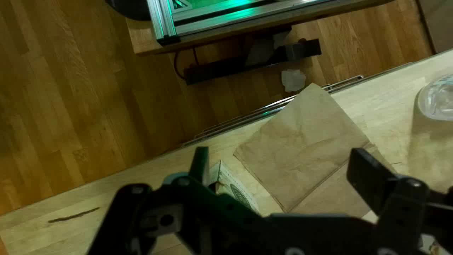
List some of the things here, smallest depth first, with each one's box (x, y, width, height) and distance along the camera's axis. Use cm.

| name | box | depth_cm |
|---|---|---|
| clear glass cup | [418, 74, 35, 47] | 37.9 |
| brown paper bag | [234, 84, 148, 132] | 39.1 |
| aluminum frame | [147, 0, 187, 40] | 39.9 |
| black metal bar | [184, 39, 138, 46] | 120.4 |
| white crumpled paper | [281, 69, 25, 23] | 126.0 |

